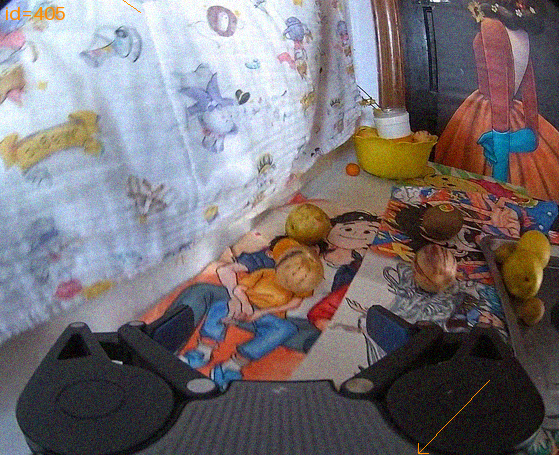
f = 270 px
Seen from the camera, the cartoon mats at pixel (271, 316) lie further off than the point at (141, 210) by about 2.7 inches.
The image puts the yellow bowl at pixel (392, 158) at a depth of 20.8 inches.
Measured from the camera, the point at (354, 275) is 11.5 inches away.
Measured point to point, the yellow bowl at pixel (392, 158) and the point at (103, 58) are 21.3 inches apart.
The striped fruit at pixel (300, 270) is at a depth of 9.9 inches.
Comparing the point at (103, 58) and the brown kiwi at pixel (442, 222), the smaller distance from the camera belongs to the point at (103, 58).
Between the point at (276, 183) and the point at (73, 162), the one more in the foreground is the point at (73, 162).
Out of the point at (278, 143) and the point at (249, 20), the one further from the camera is the point at (278, 143).
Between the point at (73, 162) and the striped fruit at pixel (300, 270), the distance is 8.2 inches.
